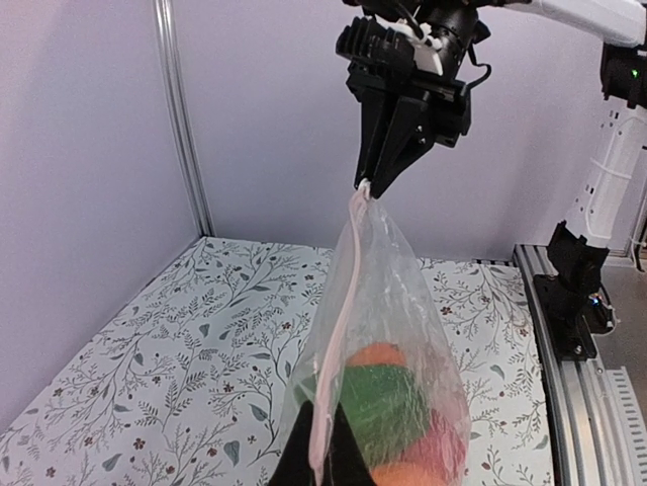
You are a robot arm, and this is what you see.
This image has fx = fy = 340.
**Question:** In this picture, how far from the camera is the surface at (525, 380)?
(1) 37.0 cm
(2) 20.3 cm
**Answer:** (1) 37.0 cm

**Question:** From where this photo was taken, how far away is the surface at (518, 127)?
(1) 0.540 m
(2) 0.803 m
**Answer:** (1) 0.540 m

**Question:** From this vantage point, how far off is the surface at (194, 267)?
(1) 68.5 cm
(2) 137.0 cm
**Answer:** (1) 68.5 cm

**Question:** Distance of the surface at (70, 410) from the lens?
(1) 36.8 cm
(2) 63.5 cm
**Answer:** (1) 36.8 cm

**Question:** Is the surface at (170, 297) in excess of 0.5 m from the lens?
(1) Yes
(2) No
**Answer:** (1) Yes

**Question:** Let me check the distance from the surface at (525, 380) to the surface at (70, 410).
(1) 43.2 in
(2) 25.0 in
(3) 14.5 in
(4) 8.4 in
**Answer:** (2) 25.0 in

